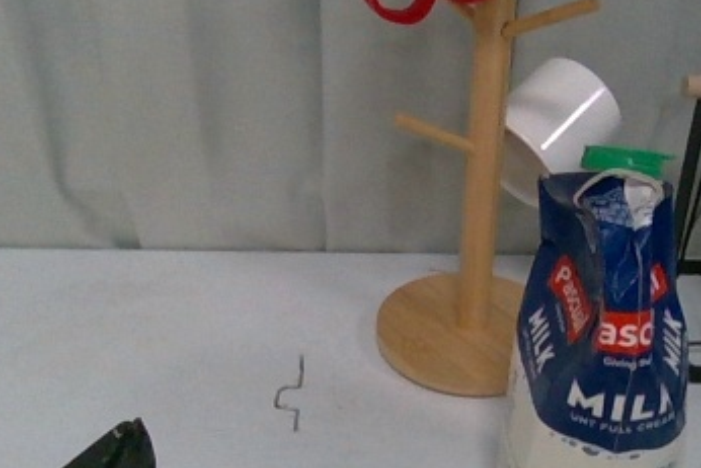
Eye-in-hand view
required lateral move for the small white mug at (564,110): right
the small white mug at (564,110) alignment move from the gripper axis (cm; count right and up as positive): [9.1, -9.3]
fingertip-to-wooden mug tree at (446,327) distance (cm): 43.0
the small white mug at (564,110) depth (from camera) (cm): 47.6
